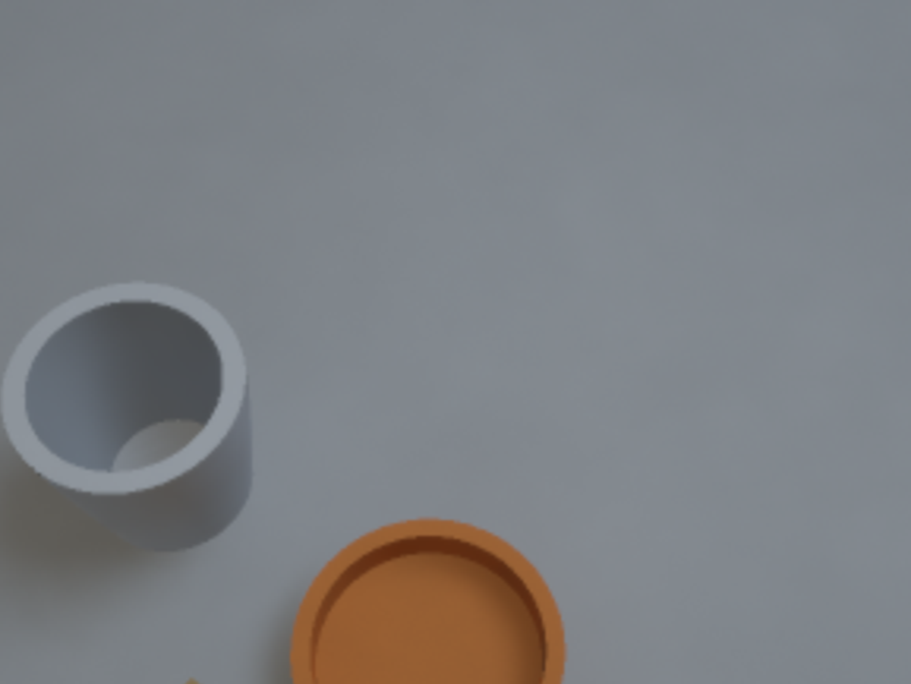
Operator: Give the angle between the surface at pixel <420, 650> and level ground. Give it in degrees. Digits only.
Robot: 0
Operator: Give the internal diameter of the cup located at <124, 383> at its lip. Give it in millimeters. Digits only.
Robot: 41
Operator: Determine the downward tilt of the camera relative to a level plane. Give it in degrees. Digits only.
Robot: 59
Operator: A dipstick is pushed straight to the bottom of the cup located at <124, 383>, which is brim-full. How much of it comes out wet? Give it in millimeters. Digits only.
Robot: 47
